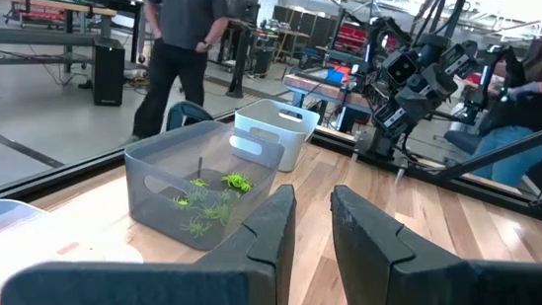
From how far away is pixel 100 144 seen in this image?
8.279 feet

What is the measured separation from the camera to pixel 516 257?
1.587 feet

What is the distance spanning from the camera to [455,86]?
50.7 centimetres

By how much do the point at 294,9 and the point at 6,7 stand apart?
302.9 cm

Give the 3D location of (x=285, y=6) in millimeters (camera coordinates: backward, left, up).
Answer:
(-4257, -204, 1972)

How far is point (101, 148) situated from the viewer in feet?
8.058

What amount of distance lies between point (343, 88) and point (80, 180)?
1.567m

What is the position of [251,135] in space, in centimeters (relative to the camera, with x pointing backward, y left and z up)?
(-50.7, 3.0, 2.7)

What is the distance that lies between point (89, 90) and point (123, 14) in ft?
3.876

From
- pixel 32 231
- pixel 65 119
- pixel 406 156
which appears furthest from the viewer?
pixel 65 119

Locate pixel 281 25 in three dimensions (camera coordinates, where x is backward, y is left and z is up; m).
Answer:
(-4.347, -0.154, 1.750)

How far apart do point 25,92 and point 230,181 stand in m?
3.578

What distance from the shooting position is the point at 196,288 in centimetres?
3.5

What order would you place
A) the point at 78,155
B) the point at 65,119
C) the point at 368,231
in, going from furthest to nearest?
the point at 65,119, the point at 78,155, the point at 368,231

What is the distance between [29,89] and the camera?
3267mm

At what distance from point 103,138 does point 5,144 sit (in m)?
0.600

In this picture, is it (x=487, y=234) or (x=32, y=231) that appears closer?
(x=32, y=231)

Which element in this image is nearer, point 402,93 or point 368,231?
point 368,231

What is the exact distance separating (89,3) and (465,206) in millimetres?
3969

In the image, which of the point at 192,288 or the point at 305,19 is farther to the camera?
the point at 305,19

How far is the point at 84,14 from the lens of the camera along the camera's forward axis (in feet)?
11.233

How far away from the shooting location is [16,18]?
10.177ft

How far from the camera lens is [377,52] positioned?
2.175ft
